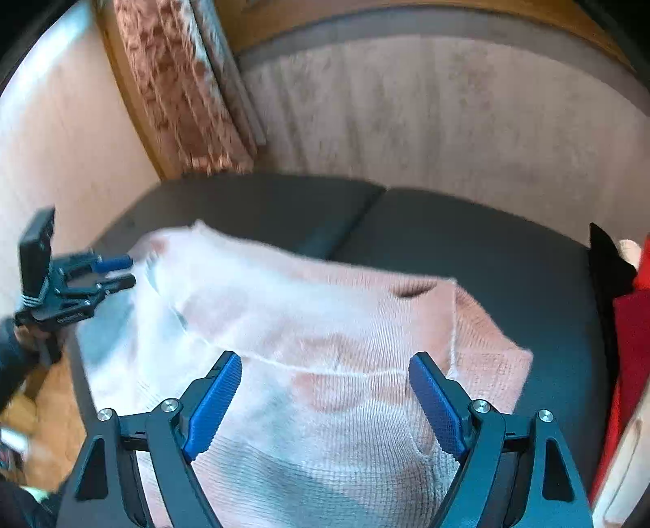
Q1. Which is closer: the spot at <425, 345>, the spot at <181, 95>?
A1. the spot at <425, 345>

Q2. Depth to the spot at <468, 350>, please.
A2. approx. 17.6 cm

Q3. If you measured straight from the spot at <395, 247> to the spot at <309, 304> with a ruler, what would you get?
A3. approx. 12.4 cm

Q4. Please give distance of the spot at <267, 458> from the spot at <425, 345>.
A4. approx. 14.1 cm

